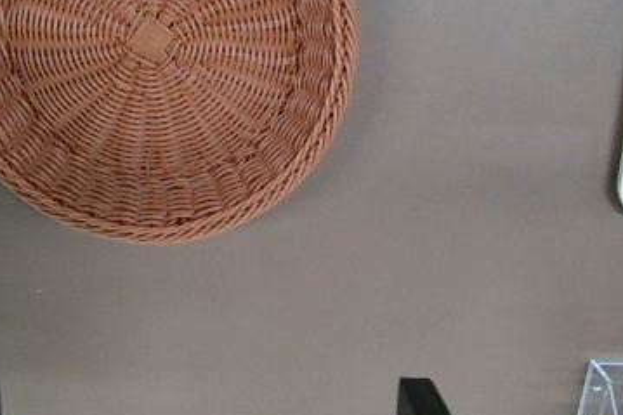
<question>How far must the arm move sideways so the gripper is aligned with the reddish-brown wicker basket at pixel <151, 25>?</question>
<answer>62 millimetres to the left, approximately.</answer>
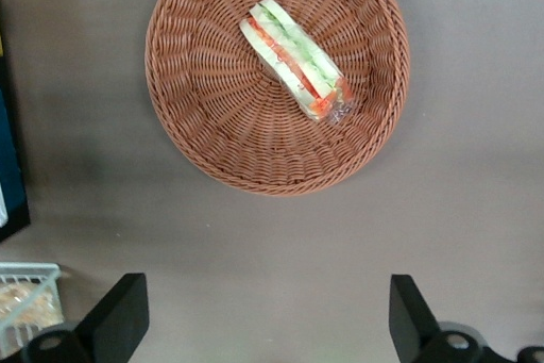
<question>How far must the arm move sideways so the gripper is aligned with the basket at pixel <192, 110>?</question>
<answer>120 millimetres to the left, approximately.</answer>
